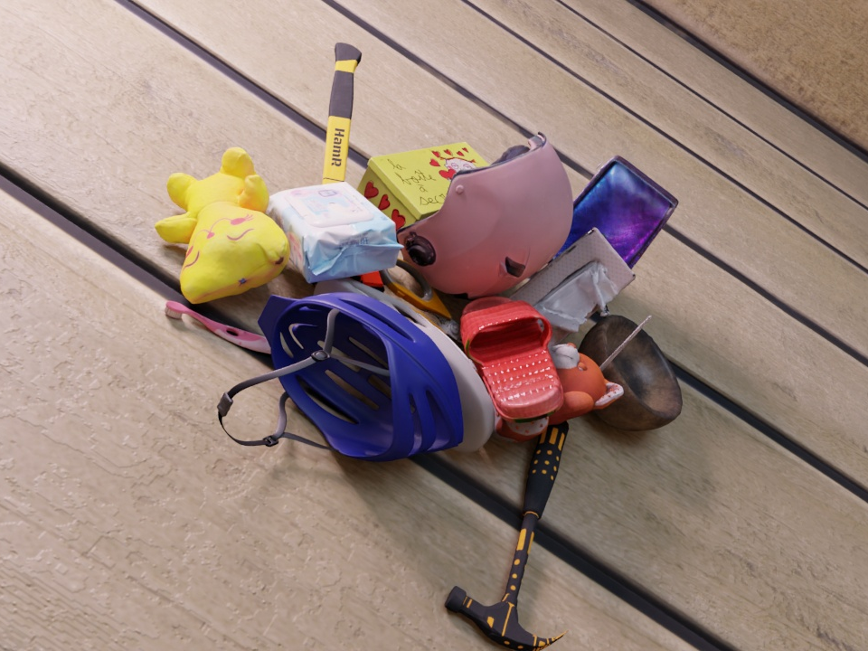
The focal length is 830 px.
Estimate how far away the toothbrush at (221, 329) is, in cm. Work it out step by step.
Opposite edges: (165, 307), (270, 348)
Real span across the view ~ 12.3 cm
Span in pixels = sqrt((270 - 165)**2 + (348 - 307)**2) = 113 px
Depth = focal length * real span / span in pixels = 830 * 12.3 / 113 = 90.3 cm
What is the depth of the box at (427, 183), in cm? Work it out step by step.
Opposite edges: (387, 216), (467, 143)
Real span across the view ~ 16.1 cm
Span in pixels = sqrt((467 - 387)**2 + (216 - 143)**2) = 108 px
Depth = focal length * real span / span in pixels = 830 * 16.1 / 108 = 123.7 cm
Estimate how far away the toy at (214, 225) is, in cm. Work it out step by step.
Opposite edges: (179, 172), (231, 296)
Real span across the view ~ 15.5 cm
Span in pixels = sqrt((231 - 179)**2 + (296 - 172)**2) = 134 px
Depth = focal length * real span / span in pixels = 830 * 15.5 / 134 = 96.0 cm
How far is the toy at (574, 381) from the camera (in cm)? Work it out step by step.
Opposite edges: (573, 344), (502, 436)
Real span across the view ~ 13.9 cm
Span in pixels = sqrt((573 - 502)**2 + (436 - 344)**2) = 116 px
Depth = focal length * real span / span in pixels = 830 * 13.9 / 116 = 99.5 cm
